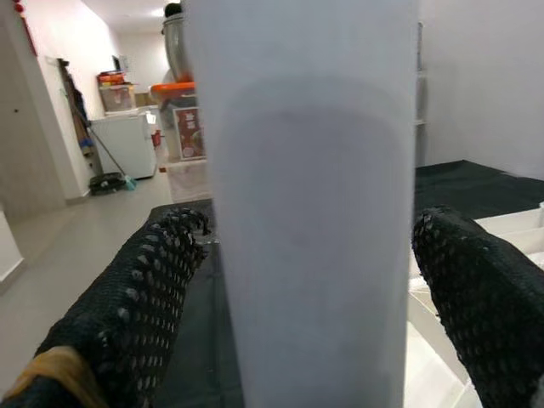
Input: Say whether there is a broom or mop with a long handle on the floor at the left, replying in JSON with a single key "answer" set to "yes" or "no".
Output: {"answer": "yes"}
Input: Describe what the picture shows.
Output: A tall, pale, smooth object stands between two black mesh-covered gripper fingers, with a dark-covered surface, white trays and a room with stacked containers behind it.
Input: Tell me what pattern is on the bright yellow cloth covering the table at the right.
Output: The cloth is black, with no visible pattern.
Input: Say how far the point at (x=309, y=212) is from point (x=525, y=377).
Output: Somewhere around 4.9 cm.
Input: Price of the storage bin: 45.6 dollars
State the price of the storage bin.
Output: The storage bin costs 45.6 dollars.
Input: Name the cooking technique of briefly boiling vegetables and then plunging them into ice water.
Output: Blanching
